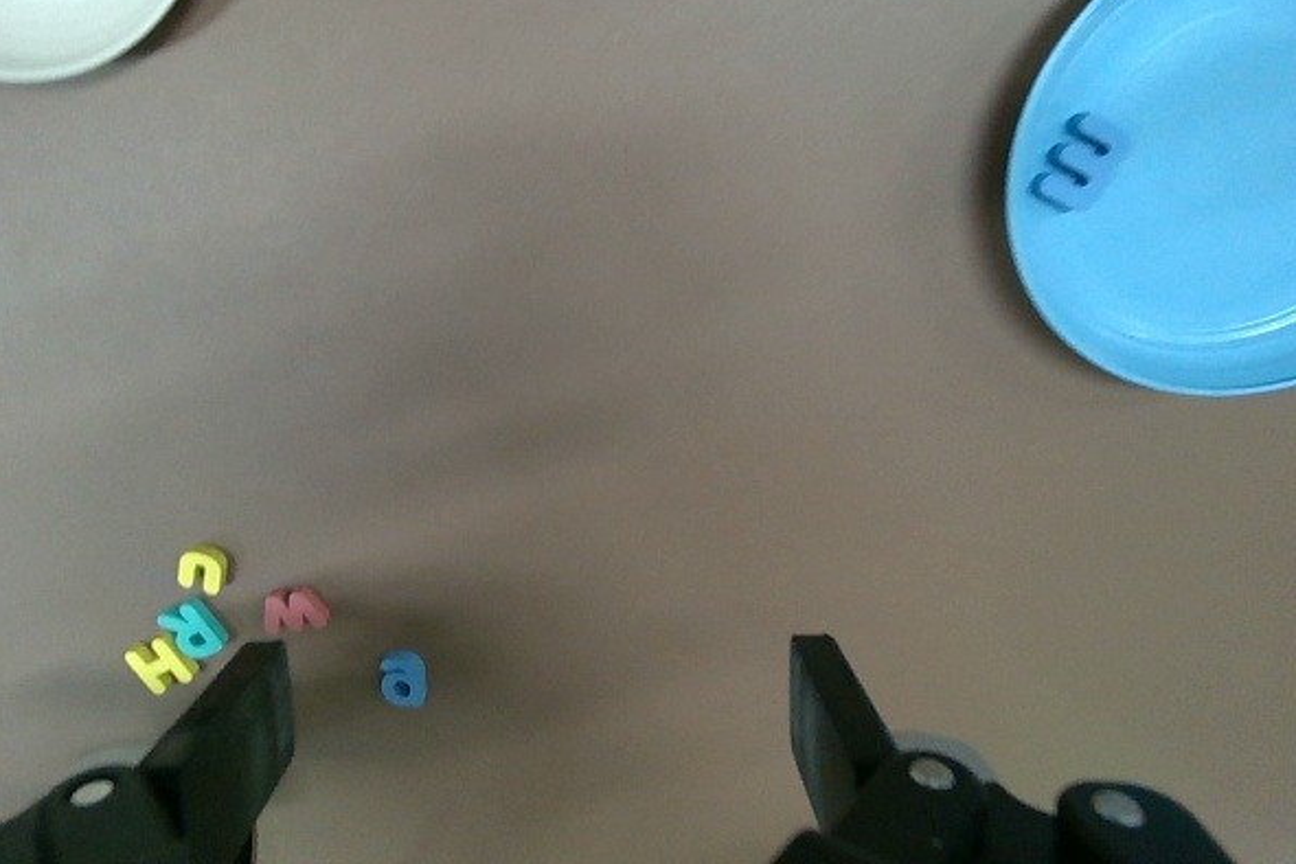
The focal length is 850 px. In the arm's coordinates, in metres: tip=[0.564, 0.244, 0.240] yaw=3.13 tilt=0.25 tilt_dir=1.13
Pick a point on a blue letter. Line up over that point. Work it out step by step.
Blue letter: pixel (1069, 161)
Going straight down, the gripper lands at: (625, 293)
Gap right in the image ≈ 0.182 m
Gap up in the image ≈ 0.063 m
Image right, in the arm's axes = (cos(yaw), sin(yaw)) = (cos(3.13), sin(3.13)) = (-1.000, 0.012)
Image up, in the arm's axes = (-sin(yaw), cos(yaw)) = (-0.012, -1.000)
Move = gap right · image right + gap up · image up = 0.182 · (-1.000, 0.012) + 0.063 · (-0.012, -1.000) = (-0.183, -0.061) m
Goal = tip + move = (0.564, 0.244) + (-0.183, -0.061) = (0.381, 0.183) m
Distance to move = √((-0.183)² + (-0.061)²) = 0.193 m
Lined up before moving (within 0.02 m)? 0.193 ≥ 0.02, so no
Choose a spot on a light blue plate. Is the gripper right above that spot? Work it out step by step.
Light blue plate: pixel (1211, 253)
Going straight down, the gripper lands at: (625, 293)
Gap right in the image ≈ 0.253 m
Gap up in the image ≈ 0.024 m
Image right, in the arm's axes = (cos(yaw), sin(yaw)) = (cos(3.13), sin(3.13)) = (-1.000, 0.012)
Image up, in the arm's axes = (-sin(yaw), cos(yaw)) = (-0.012, -1.000)
Move = gap right · image right + gap up · image up = 0.253 · (-1.000, 0.012) + 0.024 · (-0.012, -1.000) = (-0.253, -0.021) m
Goal = tip + move = (0.564, 0.244) + (-0.253, -0.021) = (0.311, 0.223) m
Distance to move = √((-0.253)² + (-0.021)²) = 0.254 m
Lined up (within 0.02 m)? 0.254 ≥ 0.02, so no
